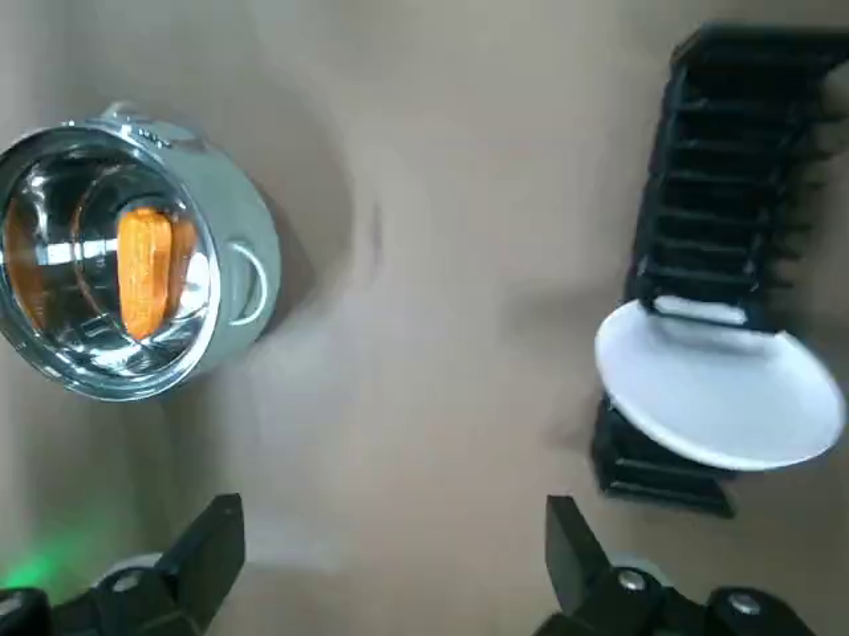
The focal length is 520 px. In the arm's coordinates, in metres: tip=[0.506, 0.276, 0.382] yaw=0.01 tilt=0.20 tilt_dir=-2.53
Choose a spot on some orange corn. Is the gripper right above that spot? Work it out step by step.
Orange corn: pixel (146, 237)
Where the gripper would land: (480, 290)
Error right in the picture ≈ -0.305 m
Error up in the picture ≈ 0.058 m
Picture right, in the arm's axes = (cos(yaw), sin(yaw)) = (cos(0.01), sin(0.01)) = (1.000, 0.010)
Picture up, in the arm's axes = (-sin(yaw), cos(yaw)) = (-0.010, 1.000)
Move = error right × picture right + error up × picture up = -0.305 × (1.000, 0.010) + 0.058 × (-0.010, 1.000) = (-0.306, 0.055) m
New position = tip + move = (0.506, 0.276) + (-0.306, 0.055) = (0.200, 0.331) m
Length of the move = √((-0.306)² + 0.055²) = 0.311 m
Lined up (within 0.02 m)? 0.311 ≥ 0.02, so no
